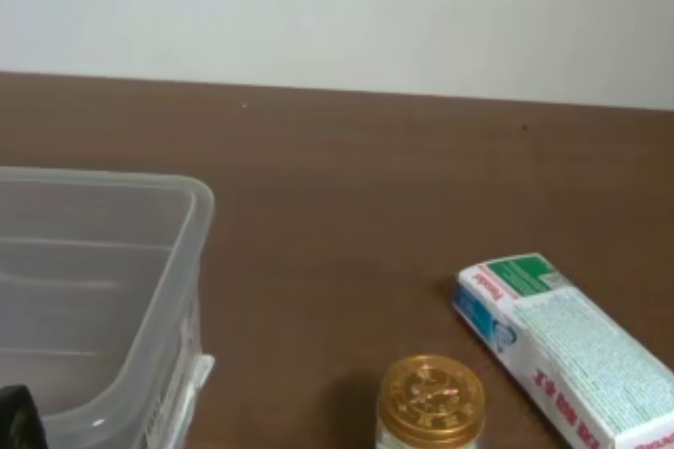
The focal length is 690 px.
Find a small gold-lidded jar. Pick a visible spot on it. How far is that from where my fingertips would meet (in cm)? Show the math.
Where the fingertips would meet: at (369, 424), depth ≈ 9.5 cm
Small gold-lidded jar: at (430, 403), depth ≈ 24.8 cm
Ahead = object depth − fingertip depth = 24.8 − 9.5 = 15.3 cm
Right of the fingertips ≈ 2.2 cm
Down from the fingertips ≈ 4.9 cm
Straight-line distance = √(ahead² + right² + down²) = √(15.3² + 2.2² + 4.9²) = 16.2 cm
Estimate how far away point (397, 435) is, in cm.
24.6
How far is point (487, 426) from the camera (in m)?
0.306
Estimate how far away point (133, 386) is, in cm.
19.4
